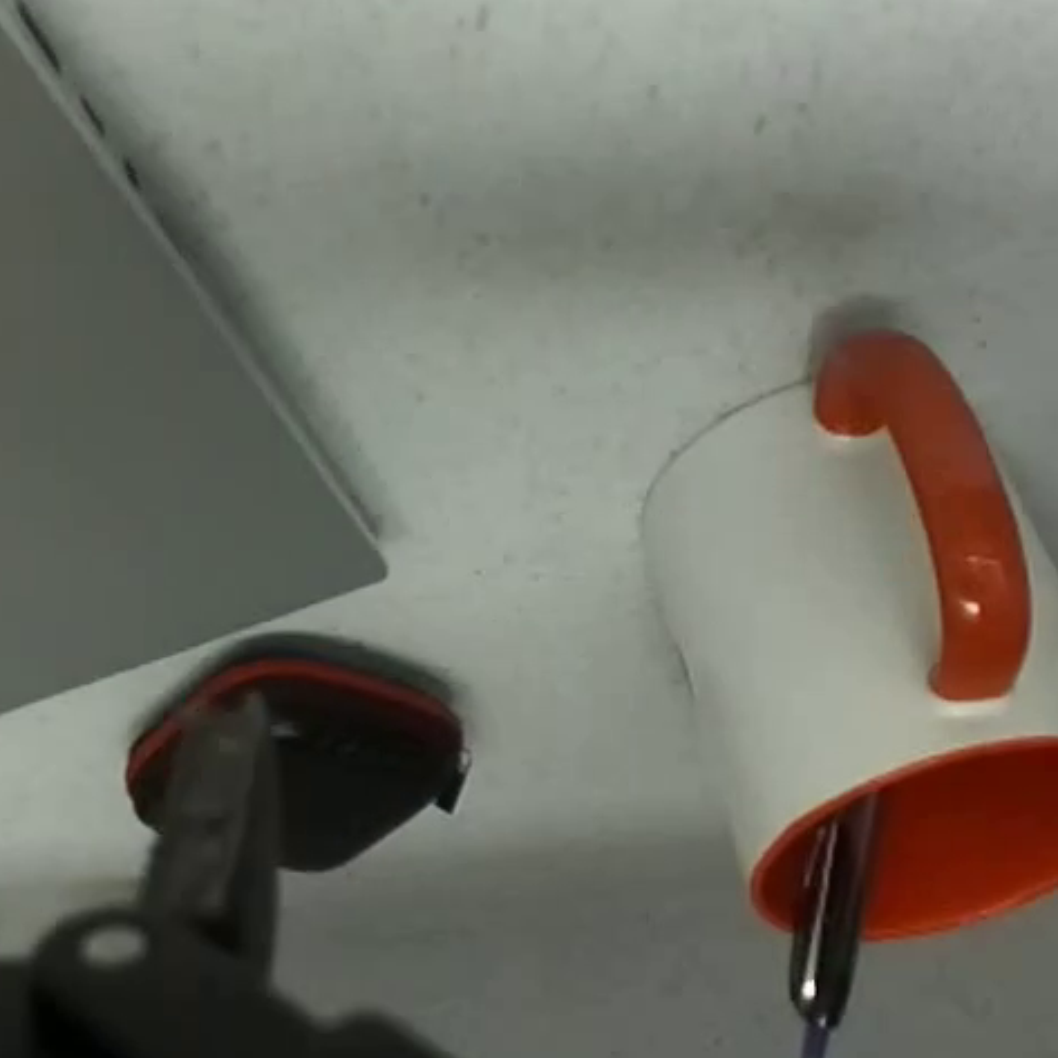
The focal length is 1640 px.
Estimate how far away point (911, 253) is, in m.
0.334
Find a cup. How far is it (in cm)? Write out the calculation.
Position in the image: (806, 591)
Opposite edges: (738, 409), (992, 916)
Apparent size = √((992 - 738)² + (916 - 409)²) = 567 px
True size ≈ 12.5 cm
Depth = focal length · true size / apparent size = 1640 · 12.5 / 567 = 36.2 cm
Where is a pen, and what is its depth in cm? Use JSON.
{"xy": [830, 918], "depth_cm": 34.7}
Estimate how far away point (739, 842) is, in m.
0.337
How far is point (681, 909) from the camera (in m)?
0.557
